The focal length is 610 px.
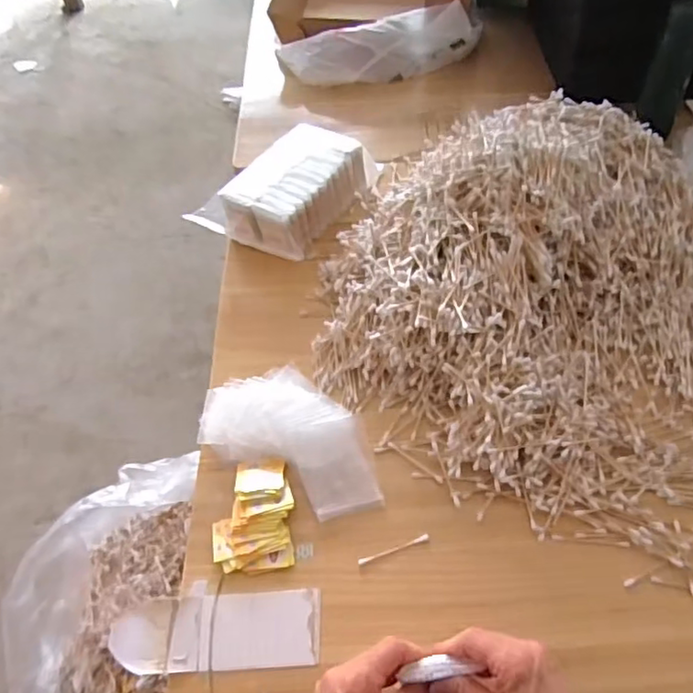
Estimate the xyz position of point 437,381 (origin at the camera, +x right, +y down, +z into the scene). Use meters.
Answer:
(0.095, 0.037, 0.628)

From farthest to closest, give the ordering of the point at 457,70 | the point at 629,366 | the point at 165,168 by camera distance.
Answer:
the point at 165,168
the point at 457,70
the point at 629,366

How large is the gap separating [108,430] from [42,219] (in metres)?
0.72

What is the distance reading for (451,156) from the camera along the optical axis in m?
0.70

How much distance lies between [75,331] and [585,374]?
1.16m

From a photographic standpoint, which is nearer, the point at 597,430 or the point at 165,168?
the point at 597,430

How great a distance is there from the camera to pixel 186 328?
1341 millimetres

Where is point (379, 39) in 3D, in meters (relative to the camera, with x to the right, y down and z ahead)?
(0.054, -0.494, 0.986)

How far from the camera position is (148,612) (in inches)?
20.56

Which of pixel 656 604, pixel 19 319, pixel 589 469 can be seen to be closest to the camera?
pixel 656 604

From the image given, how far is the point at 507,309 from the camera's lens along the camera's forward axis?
2.029ft

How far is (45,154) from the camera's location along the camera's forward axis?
1.81 metres

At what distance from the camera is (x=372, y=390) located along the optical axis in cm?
64.4

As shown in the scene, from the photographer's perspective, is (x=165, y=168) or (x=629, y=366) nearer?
(x=629, y=366)

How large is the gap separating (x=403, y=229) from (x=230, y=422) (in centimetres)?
28.8

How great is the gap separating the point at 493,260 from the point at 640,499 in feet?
0.91

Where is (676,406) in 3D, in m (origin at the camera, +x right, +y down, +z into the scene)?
(0.329, 0.059, 0.587)

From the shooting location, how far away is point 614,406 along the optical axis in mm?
585

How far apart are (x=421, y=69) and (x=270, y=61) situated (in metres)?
0.28

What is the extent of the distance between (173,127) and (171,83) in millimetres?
216

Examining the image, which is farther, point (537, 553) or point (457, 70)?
point (457, 70)

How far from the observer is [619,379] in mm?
607

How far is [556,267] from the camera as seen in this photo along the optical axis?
660 millimetres
